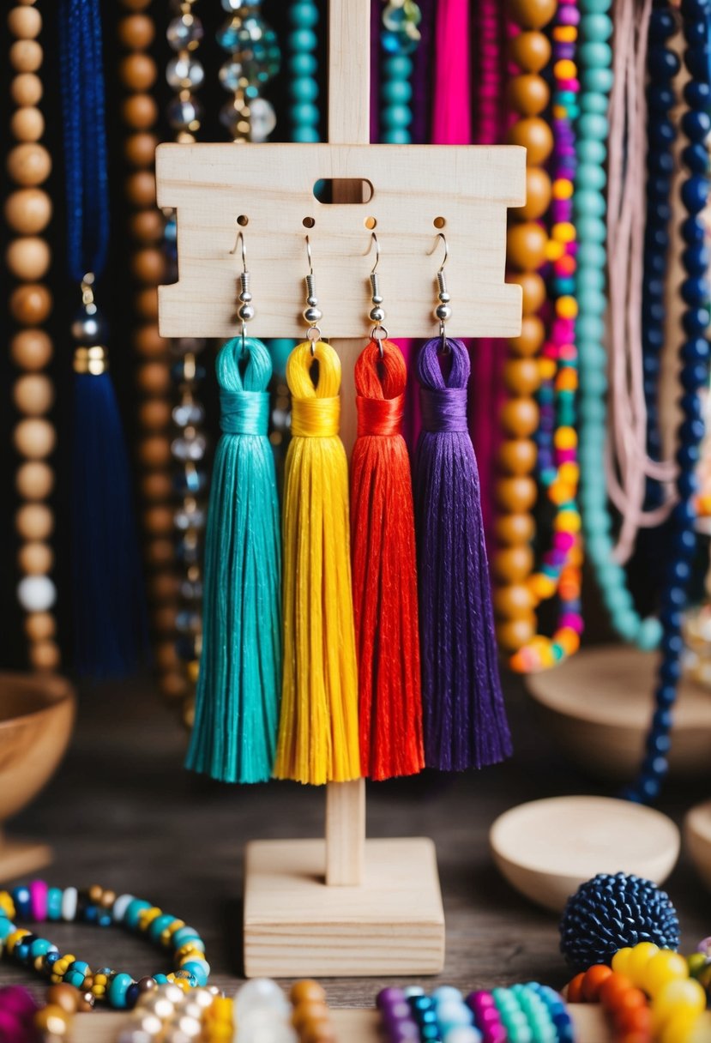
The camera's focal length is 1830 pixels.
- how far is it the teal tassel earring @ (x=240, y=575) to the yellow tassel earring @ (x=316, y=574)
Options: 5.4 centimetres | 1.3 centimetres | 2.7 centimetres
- 1.3 centimetres
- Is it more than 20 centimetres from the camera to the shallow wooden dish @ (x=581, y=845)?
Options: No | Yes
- Yes
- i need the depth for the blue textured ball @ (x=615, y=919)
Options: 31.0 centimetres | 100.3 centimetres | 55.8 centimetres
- 31.0 centimetres
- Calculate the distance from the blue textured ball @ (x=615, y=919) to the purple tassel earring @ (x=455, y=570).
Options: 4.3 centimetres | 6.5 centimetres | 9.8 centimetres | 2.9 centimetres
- 6.5 centimetres
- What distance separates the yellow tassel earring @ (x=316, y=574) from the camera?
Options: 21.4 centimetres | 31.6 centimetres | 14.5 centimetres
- 31.6 centimetres
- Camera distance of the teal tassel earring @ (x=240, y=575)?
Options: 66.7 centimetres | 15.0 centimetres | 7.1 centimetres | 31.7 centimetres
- 31.7 centimetres
